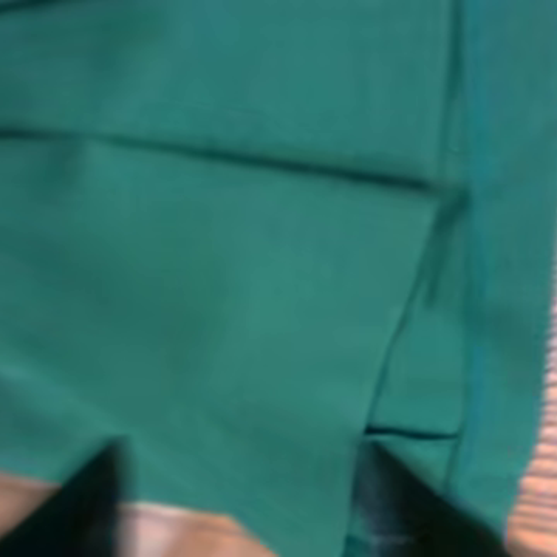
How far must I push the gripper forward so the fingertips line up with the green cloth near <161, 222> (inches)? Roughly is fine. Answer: 3 inches
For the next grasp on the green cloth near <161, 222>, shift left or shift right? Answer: left
